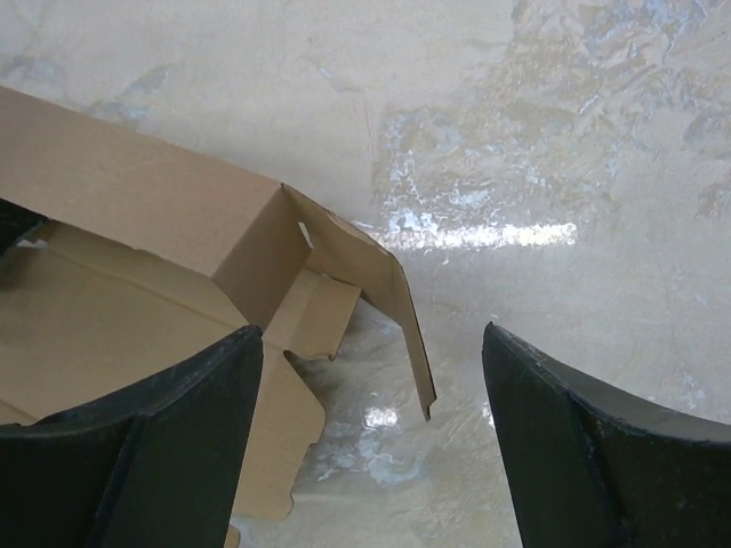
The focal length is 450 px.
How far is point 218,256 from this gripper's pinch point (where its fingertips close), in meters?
0.067

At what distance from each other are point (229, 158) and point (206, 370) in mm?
213

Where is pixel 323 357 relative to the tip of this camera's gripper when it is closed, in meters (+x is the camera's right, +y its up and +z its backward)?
(-0.029, -0.028, -0.120)

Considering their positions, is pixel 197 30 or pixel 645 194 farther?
pixel 197 30

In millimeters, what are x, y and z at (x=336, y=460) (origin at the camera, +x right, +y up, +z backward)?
(-23, -108, -269)

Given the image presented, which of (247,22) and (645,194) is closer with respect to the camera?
(645,194)

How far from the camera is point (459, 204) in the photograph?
0.267m

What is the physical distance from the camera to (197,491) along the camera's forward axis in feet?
0.311

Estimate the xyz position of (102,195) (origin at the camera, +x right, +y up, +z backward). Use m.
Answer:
(-0.109, 0.034, -0.179)

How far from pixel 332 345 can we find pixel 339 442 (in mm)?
59

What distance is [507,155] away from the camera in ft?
0.869

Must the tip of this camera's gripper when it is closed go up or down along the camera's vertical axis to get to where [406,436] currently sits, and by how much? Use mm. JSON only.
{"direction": "down", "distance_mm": 74}

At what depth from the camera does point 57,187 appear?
0.185m

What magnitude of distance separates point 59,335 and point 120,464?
0.268m

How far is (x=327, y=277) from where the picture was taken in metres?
0.272

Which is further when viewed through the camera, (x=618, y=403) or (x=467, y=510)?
(x=467, y=510)

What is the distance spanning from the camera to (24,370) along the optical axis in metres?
0.274

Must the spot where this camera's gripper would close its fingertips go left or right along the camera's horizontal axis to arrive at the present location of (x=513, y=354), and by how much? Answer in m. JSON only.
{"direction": "right", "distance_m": 0.037}

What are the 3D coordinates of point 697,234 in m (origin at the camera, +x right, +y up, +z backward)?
(0.183, 0.026, -0.252)

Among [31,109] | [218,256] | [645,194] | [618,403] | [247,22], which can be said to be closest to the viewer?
[618,403]

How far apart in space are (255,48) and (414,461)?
0.900 feet

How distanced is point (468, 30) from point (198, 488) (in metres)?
0.280

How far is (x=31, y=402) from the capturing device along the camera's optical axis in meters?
0.269

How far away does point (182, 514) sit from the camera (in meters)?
0.088

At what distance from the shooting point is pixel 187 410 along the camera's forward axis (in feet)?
0.296

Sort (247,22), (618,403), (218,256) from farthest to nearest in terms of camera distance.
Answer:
(247,22), (218,256), (618,403)

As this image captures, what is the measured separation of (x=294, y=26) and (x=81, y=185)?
17.2 centimetres
